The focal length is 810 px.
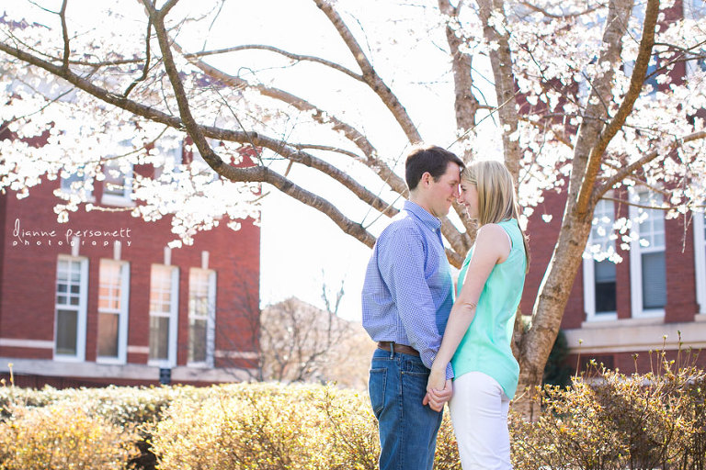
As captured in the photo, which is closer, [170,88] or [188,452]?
[188,452]

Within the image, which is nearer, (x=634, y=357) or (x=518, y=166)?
(x=634, y=357)

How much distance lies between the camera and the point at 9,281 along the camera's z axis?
17.8 metres

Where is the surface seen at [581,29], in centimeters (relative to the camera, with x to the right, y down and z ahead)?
(295, -265, 1046)

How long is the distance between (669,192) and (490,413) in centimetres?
588

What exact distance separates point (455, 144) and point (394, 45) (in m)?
1.60

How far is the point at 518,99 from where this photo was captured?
17469 mm

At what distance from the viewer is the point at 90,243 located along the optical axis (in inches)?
742

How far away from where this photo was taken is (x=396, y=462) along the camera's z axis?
3.55 meters

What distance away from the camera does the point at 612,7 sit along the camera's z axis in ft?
23.0

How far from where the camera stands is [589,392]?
5199 mm

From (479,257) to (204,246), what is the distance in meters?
18.3

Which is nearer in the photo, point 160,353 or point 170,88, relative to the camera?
point 170,88

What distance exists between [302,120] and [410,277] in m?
4.26

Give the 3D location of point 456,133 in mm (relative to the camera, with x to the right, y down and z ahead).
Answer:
(997, -979, 7809)

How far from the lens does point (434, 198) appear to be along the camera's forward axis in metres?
3.88

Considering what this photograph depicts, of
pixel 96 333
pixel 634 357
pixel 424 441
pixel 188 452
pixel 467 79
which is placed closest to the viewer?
pixel 424 441

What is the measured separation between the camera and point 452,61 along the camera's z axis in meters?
8.31

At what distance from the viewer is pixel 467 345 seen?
355 centimetres

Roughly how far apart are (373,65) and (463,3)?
1.50 m

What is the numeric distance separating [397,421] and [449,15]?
18.6 feet

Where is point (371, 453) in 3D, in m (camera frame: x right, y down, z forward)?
(0.13, 1.53, 5.69)

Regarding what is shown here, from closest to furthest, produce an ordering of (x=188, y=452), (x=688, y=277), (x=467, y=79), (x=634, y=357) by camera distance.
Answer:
1. (x=634, y=357)
2. (x=188, y=452)
3. (x=467, y=79)
4. (x=688, y=277)
